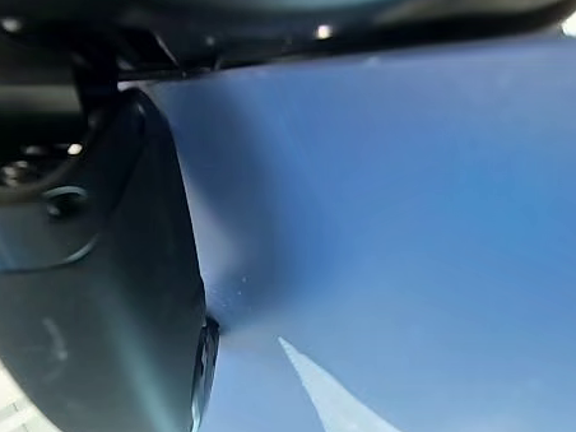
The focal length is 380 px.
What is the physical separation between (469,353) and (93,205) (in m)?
0.07

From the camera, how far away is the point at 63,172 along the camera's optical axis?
46 millimetres

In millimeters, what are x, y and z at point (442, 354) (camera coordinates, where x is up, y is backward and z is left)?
(-26, -71, -29)

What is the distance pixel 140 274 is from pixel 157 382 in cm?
2.0

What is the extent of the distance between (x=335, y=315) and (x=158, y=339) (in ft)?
0.12

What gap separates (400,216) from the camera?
6.2 cm

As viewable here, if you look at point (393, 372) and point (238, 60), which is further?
point (393, 372)

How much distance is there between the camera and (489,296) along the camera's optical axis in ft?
0.20

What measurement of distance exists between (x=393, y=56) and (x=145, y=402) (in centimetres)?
6.6

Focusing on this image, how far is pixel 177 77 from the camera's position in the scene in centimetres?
6.3

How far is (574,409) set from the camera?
67mm

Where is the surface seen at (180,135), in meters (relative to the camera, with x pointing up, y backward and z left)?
(0.015, -0.071, 0.020)

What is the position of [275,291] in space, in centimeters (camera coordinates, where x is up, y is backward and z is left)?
(-1.6, -8.3, 0.3)

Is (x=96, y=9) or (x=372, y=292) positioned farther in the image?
(x=372, y=292)

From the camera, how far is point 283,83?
0.193 feet

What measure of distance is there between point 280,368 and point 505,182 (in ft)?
0.22

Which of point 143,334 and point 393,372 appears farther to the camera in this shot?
point 393,372

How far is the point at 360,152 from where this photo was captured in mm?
61

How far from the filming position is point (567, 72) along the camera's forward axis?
0.04 metres

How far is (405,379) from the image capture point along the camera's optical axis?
79 millimetres
